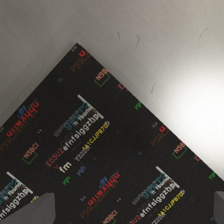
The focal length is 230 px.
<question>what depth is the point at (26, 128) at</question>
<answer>0.194 m from the camera.</answer>
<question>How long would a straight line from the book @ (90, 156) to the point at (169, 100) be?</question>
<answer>That's roughly 0.082 m.</answer>
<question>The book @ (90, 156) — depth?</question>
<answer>0.194 m or so.</answer>
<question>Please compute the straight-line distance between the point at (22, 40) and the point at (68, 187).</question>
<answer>Around 0.126 m, point to point.</answer>
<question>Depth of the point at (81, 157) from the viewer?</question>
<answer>That's 0.194 m.</answer>
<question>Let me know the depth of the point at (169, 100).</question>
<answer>0.198 m.</answer>
